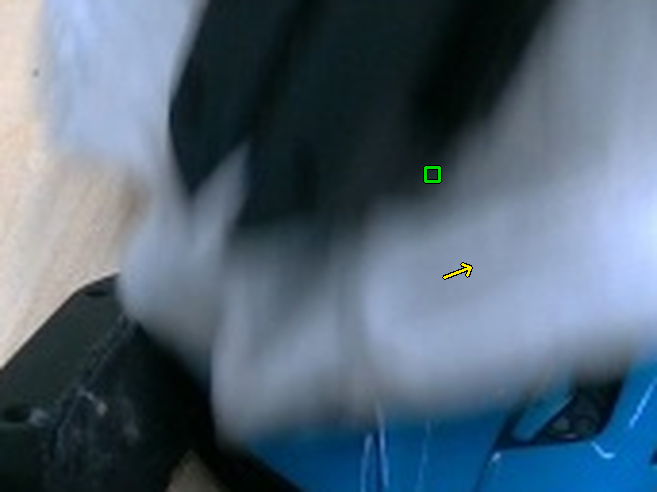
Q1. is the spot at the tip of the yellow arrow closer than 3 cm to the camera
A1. Nope.

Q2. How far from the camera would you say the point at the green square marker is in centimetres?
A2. 7.6

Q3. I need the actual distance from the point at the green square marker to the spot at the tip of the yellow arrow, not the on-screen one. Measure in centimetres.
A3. 0.9

